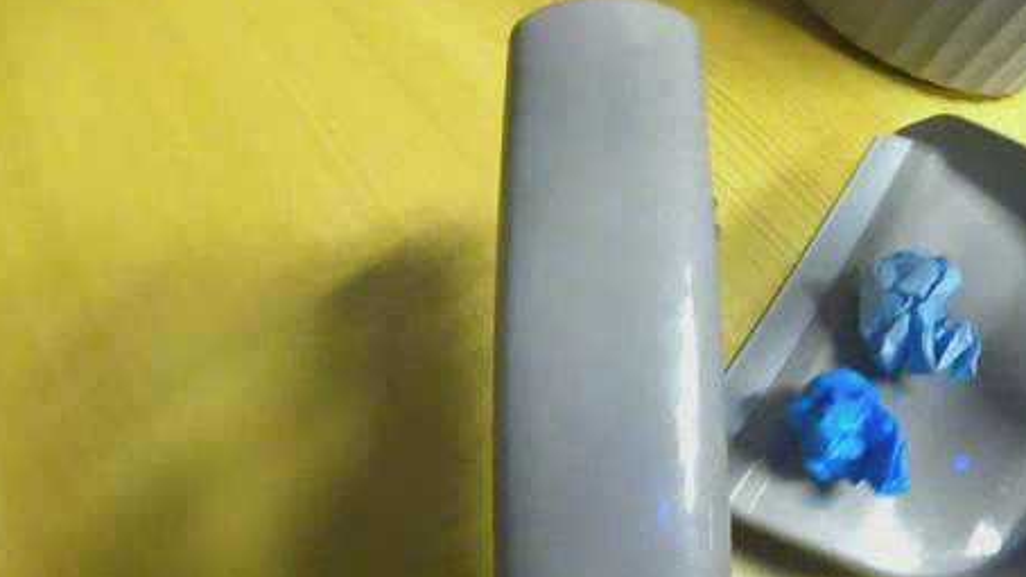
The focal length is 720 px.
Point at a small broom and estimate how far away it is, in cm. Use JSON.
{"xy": [609, 360], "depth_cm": 9.9}
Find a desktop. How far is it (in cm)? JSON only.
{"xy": [125, 315], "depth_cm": 20.3}
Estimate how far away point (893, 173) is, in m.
0.25
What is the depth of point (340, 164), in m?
0.24
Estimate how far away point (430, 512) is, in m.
0.20
